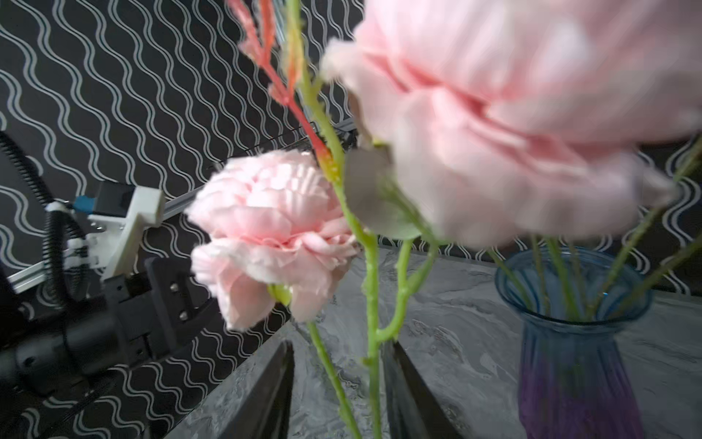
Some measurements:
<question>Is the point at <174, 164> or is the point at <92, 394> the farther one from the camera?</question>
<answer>point at <174, 164></answer>
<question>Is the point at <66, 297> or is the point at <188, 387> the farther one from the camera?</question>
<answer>point at <188, 387></answer>
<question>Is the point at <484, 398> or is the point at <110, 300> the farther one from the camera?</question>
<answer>point at <484, 398></answer>
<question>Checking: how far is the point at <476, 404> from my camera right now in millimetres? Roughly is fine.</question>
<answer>359</answer>
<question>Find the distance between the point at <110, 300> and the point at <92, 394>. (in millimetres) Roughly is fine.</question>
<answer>76</answer>
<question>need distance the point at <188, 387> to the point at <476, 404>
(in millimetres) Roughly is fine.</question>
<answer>629</answer>
